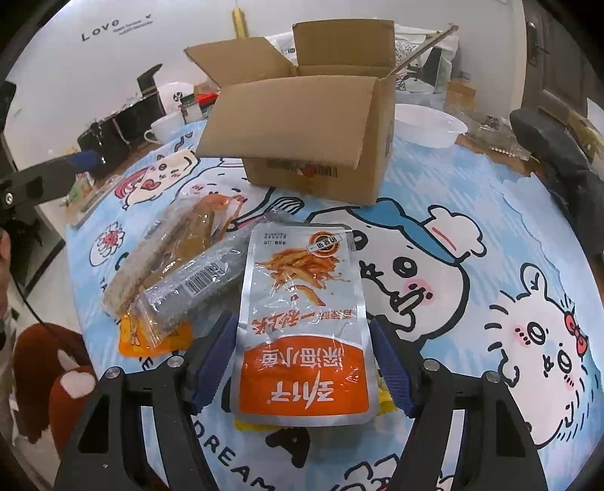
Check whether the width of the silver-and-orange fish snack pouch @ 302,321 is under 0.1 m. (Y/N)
Y

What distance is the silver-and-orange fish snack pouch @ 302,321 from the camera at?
11.0 cm

